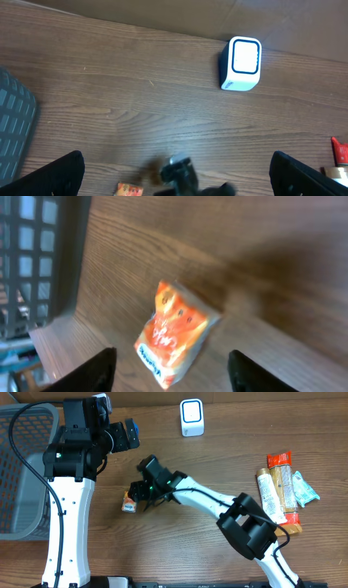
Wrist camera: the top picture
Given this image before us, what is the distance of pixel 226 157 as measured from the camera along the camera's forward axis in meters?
0.44

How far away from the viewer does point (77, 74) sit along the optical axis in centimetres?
44.2

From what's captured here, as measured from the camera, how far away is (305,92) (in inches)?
21.21

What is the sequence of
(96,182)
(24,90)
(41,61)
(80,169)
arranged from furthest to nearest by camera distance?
(41,61)
(96,182)
(24,90)
(80,169)

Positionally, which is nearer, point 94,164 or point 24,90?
point 24,90

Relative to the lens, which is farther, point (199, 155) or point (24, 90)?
point (199, 155)

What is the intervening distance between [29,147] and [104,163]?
16.2 centimetres

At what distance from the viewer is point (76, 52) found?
0.46 m

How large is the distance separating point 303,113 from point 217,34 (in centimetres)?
34.4

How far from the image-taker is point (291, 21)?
0.46m

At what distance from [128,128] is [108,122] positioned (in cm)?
4.9

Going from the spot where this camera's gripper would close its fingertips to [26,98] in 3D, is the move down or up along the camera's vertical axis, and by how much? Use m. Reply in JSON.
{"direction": "up", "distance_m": 0.035}

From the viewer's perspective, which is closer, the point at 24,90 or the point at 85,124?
the point at 24,90

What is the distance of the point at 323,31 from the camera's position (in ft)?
1.58

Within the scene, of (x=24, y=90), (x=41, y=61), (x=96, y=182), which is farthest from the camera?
(x=41, y=61)

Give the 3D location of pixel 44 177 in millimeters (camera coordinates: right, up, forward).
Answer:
(-50, -30, 66)

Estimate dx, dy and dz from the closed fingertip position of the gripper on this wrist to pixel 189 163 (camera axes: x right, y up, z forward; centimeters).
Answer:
(2.3, -6.9, 18.5)

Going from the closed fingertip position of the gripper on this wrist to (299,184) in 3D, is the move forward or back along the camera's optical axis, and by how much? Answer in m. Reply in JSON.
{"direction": "back", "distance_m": 0.027}

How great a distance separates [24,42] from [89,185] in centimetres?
39.3

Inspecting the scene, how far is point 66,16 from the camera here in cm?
48.8

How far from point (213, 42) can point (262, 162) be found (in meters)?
0.36

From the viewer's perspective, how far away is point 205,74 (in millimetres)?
501

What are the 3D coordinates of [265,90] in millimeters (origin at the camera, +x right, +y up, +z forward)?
(263, 22, 516)

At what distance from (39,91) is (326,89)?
81.3cm

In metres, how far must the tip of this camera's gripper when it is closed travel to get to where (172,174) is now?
0.18

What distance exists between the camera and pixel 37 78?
423 mm

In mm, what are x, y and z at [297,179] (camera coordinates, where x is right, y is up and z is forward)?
(49, -32, 70)
